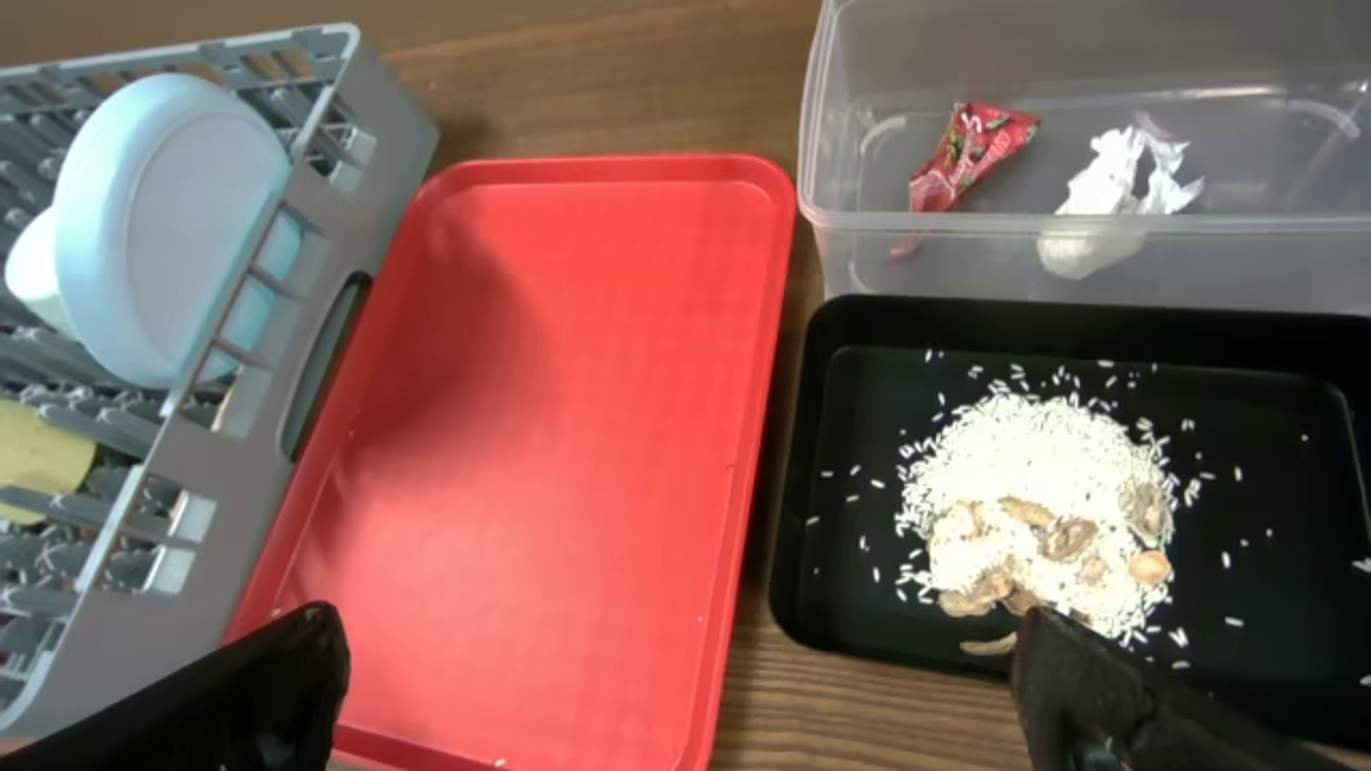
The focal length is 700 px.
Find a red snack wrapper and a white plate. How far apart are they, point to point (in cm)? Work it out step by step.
Red snack wrapper: at (988, 135), depth ≈ 43.0 cm
White plate: at (178, 163), depth ≈ 36.2 cm
Offset in the image plane ≈ 45.8 cm
Depth offset = 43.0 - 36.2 = 6.8 cm
Total distance = sqrt(offset in the image plane^2 + depth offset^2) = sqrt(45.8^2 + 6.8^2) = 46.3 cm
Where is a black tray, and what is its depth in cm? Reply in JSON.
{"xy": [1258, 373], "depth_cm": 34.6}
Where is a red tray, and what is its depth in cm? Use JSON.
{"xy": [510, 521], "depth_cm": 41.0}
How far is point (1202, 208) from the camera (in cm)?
37.5
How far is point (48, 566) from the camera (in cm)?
45.0
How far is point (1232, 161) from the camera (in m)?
0.38
